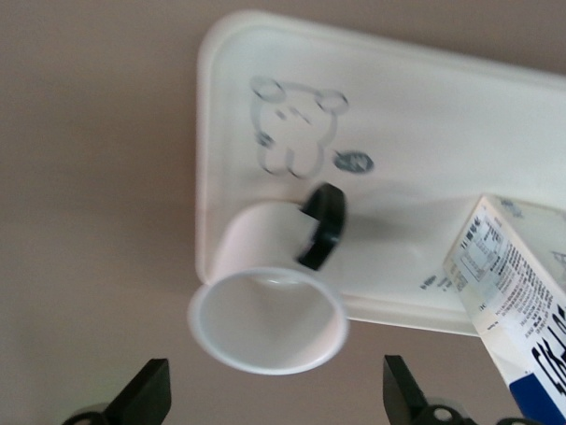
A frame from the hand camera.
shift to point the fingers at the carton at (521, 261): 14.3 cm right; 3.8 cm up
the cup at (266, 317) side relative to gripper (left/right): Left
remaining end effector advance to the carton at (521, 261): 5.6 cm
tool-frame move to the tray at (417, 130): 8.7 cm right; 12.0 cm up; 8.6 cm forward
